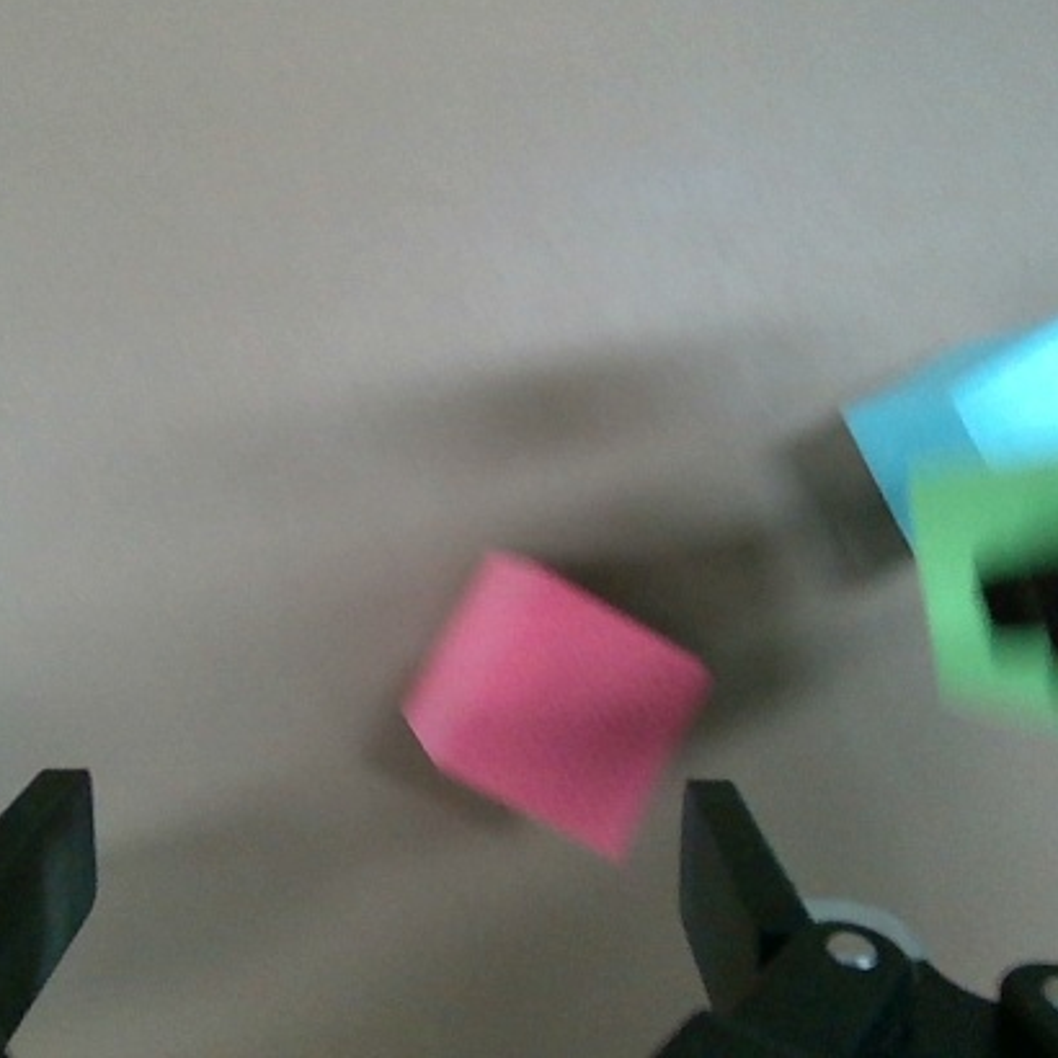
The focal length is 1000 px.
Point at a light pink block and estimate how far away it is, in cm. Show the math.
Position in the image: (550, 703)
Endpoints: (501, 802), (610, 608)
Span in the image = sqrt((610 - 501)^2 + (802 - 608)^2) = 223 px
Real span: about 6.1 cm
Distance from the camera = focal length * real span / span in the image = 1000 * 6.1 / 223 = 27.4 cm
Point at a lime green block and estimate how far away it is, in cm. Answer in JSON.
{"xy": [987, 522], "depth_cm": 23.6}
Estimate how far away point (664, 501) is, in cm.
34.7
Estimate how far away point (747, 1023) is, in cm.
8.7
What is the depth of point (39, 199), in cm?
31.1
